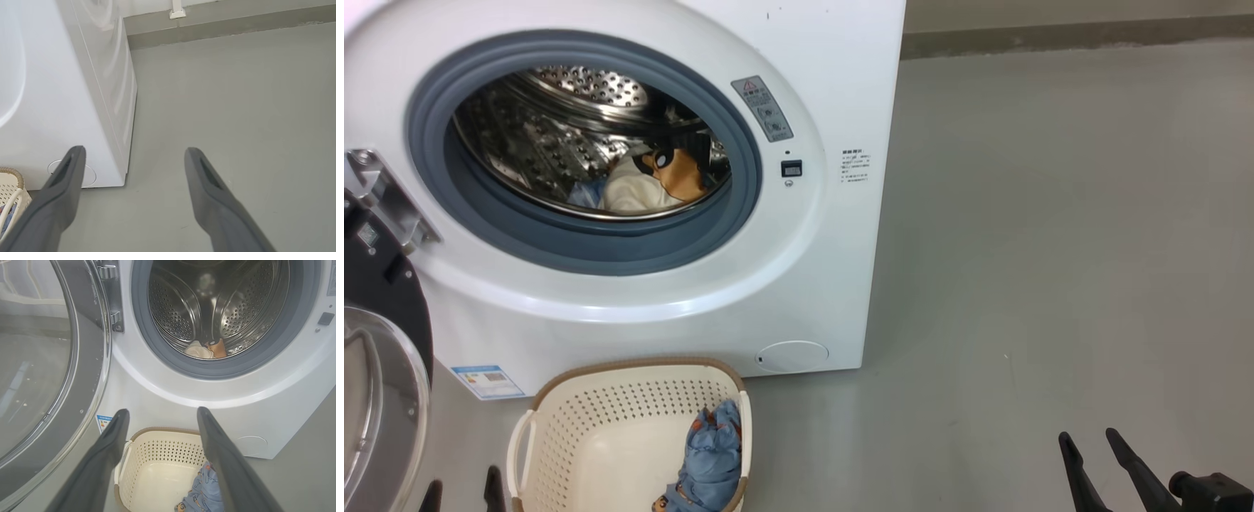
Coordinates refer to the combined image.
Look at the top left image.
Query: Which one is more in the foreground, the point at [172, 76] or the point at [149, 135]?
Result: point at [149, 135]
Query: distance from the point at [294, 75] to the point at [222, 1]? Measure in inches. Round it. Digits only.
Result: 23
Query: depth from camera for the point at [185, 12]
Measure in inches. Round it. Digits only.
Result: 44
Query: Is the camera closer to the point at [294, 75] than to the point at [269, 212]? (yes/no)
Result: No.
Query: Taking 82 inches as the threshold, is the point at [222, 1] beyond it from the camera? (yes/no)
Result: No.
